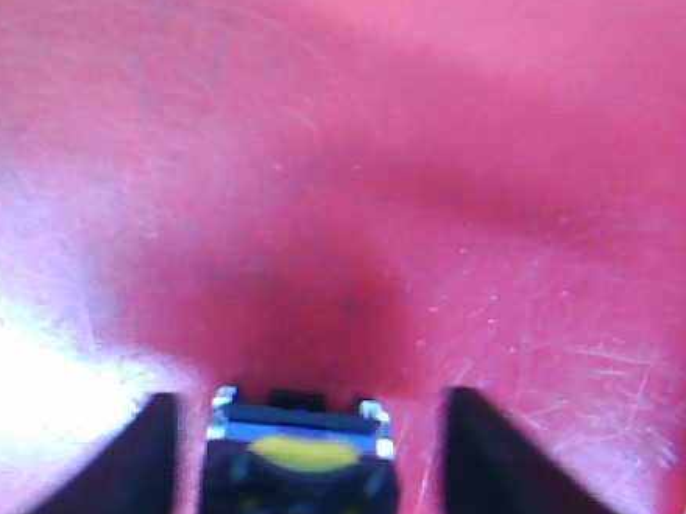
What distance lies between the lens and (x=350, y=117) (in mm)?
141

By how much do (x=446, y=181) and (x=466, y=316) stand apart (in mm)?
26

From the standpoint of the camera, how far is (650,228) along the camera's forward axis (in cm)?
14.6

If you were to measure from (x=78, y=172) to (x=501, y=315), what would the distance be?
83 mm

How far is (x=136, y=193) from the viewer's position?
142 millimetres

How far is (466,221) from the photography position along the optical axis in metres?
0.145

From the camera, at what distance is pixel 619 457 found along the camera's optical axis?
0.152 metres

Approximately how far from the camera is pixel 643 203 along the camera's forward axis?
145 mm

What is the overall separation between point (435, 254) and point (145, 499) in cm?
6.7

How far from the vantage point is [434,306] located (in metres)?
0.147

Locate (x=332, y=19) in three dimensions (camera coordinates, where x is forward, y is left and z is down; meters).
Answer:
(0.139, 0.002, -0.043)

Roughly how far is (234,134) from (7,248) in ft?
0.157

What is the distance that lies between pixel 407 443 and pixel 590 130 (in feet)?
0.223

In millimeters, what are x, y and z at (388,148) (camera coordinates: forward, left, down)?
(142, -8, -20)

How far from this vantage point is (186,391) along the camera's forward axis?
0.147 metres

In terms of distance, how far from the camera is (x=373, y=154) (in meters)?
0.142

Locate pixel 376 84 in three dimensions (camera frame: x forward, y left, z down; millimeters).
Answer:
(141, -6, -31)

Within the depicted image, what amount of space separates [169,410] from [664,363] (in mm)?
93
